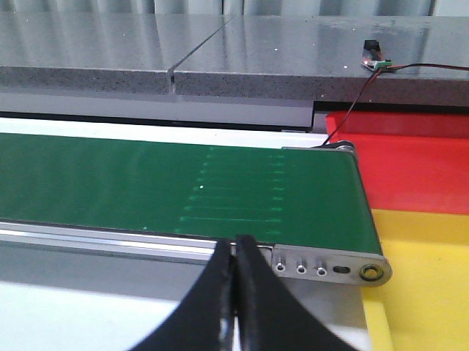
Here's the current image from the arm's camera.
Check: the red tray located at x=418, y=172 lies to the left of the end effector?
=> no
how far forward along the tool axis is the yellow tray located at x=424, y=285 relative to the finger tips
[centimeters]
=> 14.7cm
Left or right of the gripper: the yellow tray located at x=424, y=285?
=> right
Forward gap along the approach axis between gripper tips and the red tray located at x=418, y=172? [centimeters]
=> 32.2cm
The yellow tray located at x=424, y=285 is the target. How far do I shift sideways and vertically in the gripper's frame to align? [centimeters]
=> right by 15.8cm, down by 12.7cm
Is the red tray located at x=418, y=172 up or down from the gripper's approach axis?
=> down
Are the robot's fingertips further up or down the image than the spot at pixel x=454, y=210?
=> down
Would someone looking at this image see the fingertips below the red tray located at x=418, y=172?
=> yes
